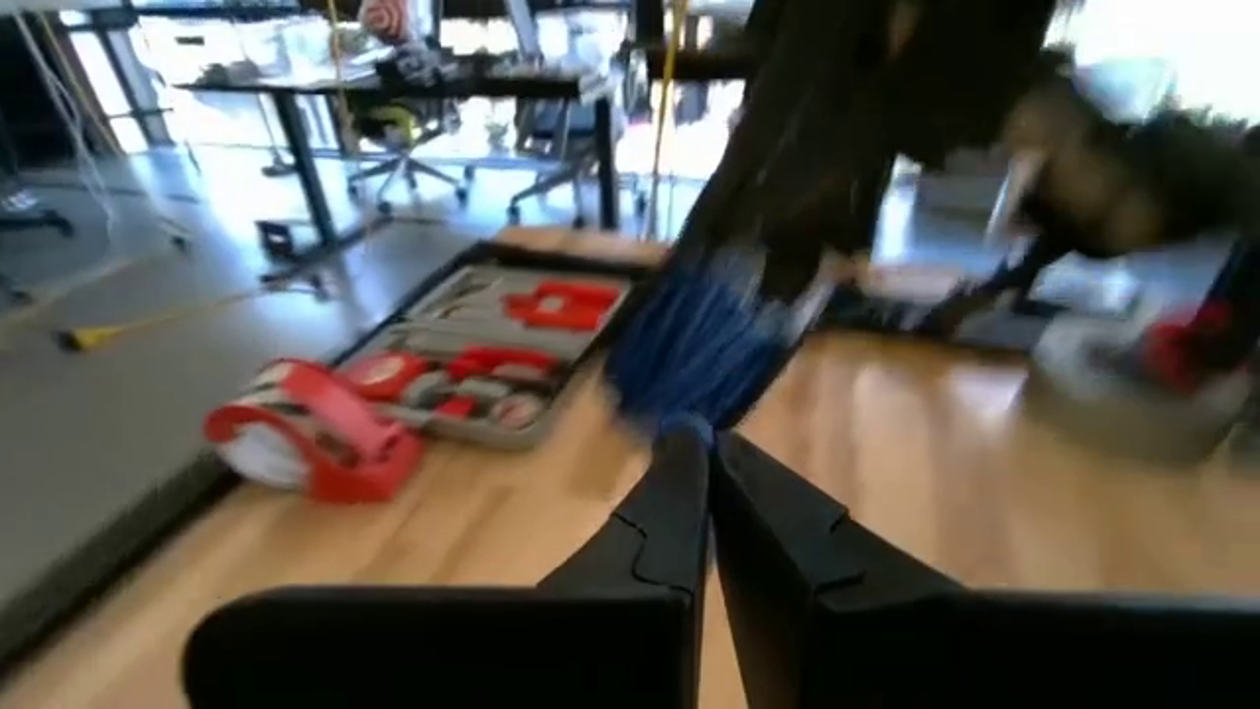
(1) Someone faces the lens and wants the red tape dispenser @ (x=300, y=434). Starting from the disc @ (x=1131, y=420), which way should they reach, their left or right?
Solution: right
(2) From the camera's view, which way should the disc not be slid if it is meant to get closer to the red tape dispenser sideways: right or left?
Solution: right
